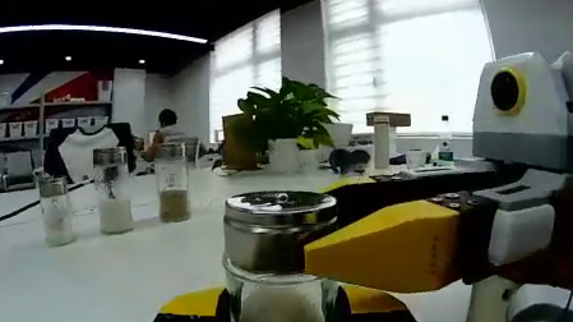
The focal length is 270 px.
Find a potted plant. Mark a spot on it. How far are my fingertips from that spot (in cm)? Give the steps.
Where the fingertips would meet: at (279, 274), depth ≈ 12.4 cm
Potted plant: at (283, 122), depth ≈ 95.3 cm
Ahead = object depth - fingertip depth = 95.3 - 12.4 = 82.9 cm
Right of the fingertips ≈ -0.1 cm
Down from the fingertips ≈ -22.5 cm
Total distance = √(ahead² + right² + down²) = √(82.9² + (-0.1)² + (-22.5)²) = 85.9 cm
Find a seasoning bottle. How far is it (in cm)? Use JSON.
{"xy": [280, 307], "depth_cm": 8.4}
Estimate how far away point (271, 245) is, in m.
0.084
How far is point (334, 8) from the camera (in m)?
2.487
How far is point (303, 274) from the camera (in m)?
0.084
